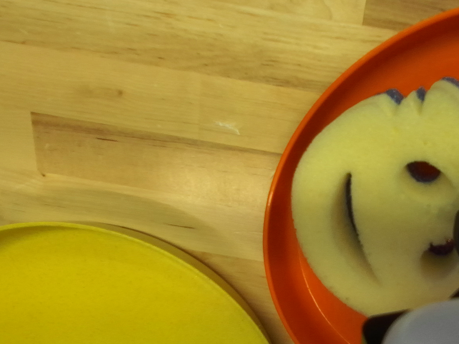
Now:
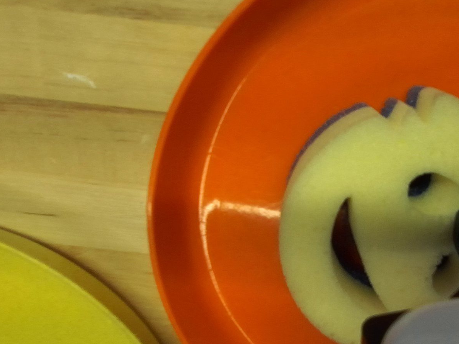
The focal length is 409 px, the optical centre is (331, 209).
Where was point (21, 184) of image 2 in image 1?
[170, 203]
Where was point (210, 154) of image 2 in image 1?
hidden
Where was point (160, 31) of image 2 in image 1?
[296, 95]
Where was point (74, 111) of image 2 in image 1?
[220, 151]
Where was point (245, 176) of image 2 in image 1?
hidden
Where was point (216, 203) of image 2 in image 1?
hidden
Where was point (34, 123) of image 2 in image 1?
[187, 158]
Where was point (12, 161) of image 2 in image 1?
[166, 186]
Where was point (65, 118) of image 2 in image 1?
[212, 155]
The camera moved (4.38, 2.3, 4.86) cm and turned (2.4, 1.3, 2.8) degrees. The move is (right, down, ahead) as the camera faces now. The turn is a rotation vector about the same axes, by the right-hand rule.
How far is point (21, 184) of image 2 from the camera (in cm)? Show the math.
Same point in image 1: (170, 203)
Lens distortion: small
With the camera's turn undone = (170, 203) rotated by (-2.4, -1.3, -2.8) degrees = (159, 228)
Shift in x = 159 - 21 = 138 px
Pixels from centre = 159 - 331 = -172 px
Depth = (focal length × move right - pixels from centre × move ahead) / shift = (409 × 4.38 - (-172) × 4.86) / 138 = (1791.42 - (-835.92)) / 138 = 2627.34 / 138 = 19.0 cm
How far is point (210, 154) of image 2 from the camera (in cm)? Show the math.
Same point in image 1: hidden, so can't triangulate
Depth ≈ 18.1 cm
